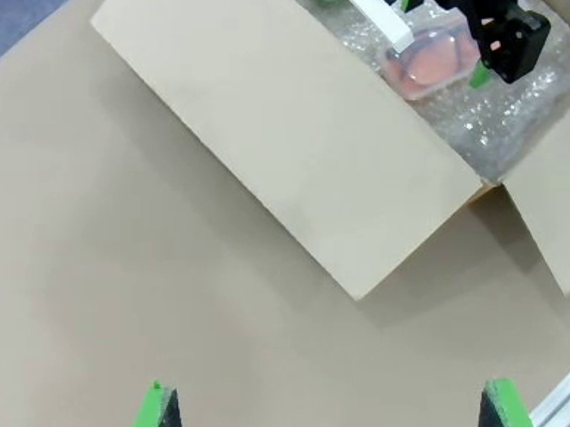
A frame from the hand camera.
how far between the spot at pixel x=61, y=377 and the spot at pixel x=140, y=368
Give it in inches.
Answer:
3.0 inches
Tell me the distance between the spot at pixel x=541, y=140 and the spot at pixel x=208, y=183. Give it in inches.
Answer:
10.8 inches
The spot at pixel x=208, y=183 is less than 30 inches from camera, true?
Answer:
yes
